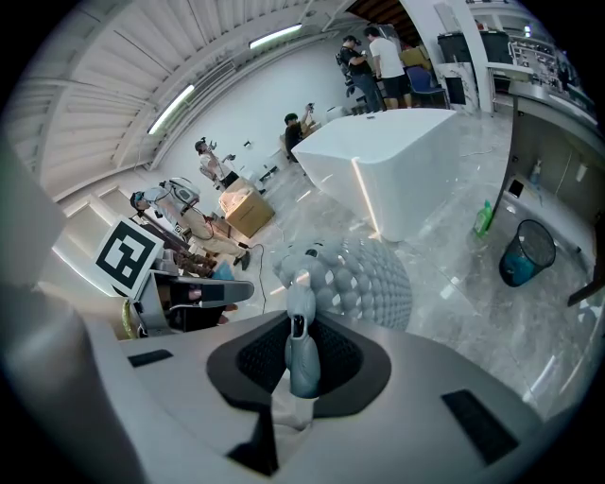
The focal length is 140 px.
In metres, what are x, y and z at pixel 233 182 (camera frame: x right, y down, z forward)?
(-1.081, -0.989, 2.159)

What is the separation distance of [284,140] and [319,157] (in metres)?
3.326

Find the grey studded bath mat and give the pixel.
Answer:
(364, 279)

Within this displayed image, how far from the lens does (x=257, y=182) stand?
12.223 ft

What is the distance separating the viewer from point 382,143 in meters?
0.544

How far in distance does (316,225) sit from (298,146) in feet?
3.393

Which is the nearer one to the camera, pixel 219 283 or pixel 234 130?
pixel 219 283

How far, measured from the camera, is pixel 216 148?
3150 mm

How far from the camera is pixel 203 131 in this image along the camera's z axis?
2773 mm

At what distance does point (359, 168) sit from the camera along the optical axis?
0.591m

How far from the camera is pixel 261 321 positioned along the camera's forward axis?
8.3 centimetres

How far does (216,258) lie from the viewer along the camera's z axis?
2495mm

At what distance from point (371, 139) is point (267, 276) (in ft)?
4.470

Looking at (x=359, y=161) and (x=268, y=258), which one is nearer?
(x=359, y=161)

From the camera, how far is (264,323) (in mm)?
81

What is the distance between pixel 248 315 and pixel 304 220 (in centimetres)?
112.8

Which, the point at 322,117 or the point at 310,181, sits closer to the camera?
the point at 310,181

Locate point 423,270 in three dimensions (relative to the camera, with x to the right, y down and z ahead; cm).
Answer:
(68.8, 16.0, 63.0)
